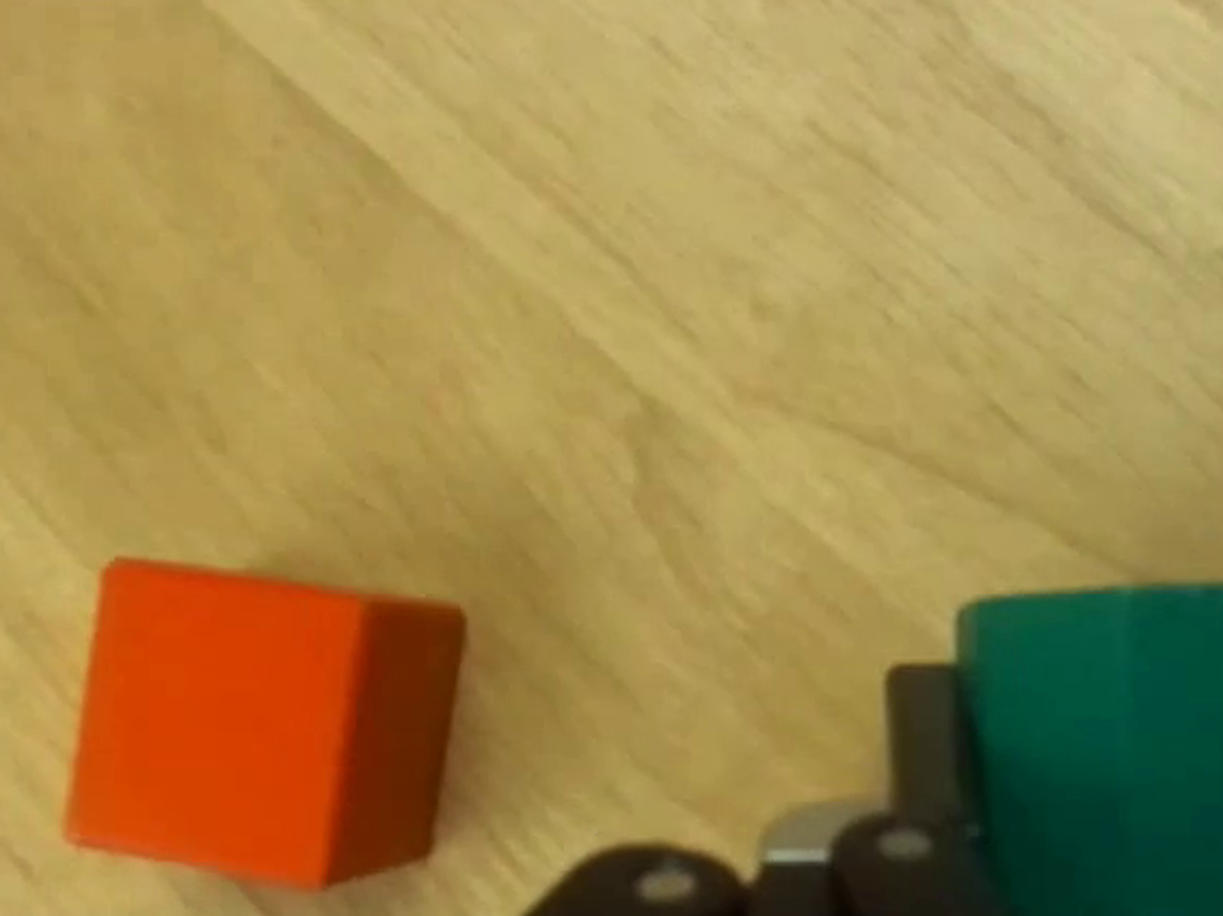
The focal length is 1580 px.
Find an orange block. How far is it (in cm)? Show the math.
Pixel: (217, 718)
Edge pixels: (83, 703), (446, 758)
Span in the image = √((446 - 83)² + (758 - 703)²) = 367 px
True span ≈ 4.1 cm
Distance from the camera = focal length × true span / span in the image = 1580 × 4.1 / 367 = 17.7 cm
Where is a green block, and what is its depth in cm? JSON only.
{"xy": [1165, 780], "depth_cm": 13.9}
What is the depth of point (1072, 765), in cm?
14.1
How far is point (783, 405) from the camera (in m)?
0.197
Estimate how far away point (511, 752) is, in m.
0.201
